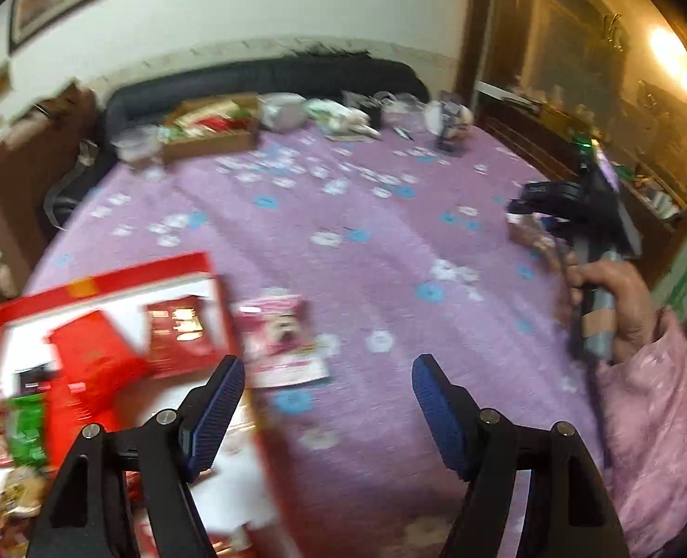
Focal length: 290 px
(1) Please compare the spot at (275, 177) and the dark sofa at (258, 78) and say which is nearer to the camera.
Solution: the spot at (275, 177)
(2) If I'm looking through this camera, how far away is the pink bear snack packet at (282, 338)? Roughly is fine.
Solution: 178 mm
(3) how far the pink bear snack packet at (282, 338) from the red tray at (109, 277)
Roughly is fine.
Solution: 157 mm
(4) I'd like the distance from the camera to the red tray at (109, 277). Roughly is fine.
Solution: 177 mm
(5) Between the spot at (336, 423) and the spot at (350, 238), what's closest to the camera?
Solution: the spot at (336, 423)
